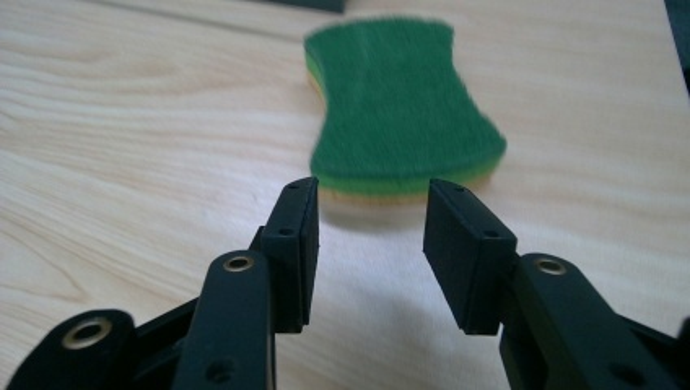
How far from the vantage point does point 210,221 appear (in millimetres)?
151

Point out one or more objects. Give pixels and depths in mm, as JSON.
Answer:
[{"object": "sponge", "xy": [399, 104], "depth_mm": 145}]

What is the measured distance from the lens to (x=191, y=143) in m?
0.175

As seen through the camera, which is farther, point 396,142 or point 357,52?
point 357,52

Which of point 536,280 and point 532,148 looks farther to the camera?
point 532,148

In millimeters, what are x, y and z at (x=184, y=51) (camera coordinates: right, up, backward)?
(-99, 90, -218)

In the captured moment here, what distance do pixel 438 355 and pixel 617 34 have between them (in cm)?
21.7

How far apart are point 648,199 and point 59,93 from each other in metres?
0.304

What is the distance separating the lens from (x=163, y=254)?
0.470ft

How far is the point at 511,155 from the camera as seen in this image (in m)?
0.165

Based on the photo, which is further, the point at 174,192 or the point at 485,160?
the point at 174,192

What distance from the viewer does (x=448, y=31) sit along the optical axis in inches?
6.83

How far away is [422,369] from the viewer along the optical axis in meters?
0.117

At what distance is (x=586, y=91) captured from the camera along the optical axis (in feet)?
0.606

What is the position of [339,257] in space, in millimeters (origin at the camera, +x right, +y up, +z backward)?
(-2, -24, -140)

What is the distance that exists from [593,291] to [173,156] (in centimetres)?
17.1

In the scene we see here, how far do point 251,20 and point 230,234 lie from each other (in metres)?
0.159

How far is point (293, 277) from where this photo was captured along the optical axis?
0.077 meters
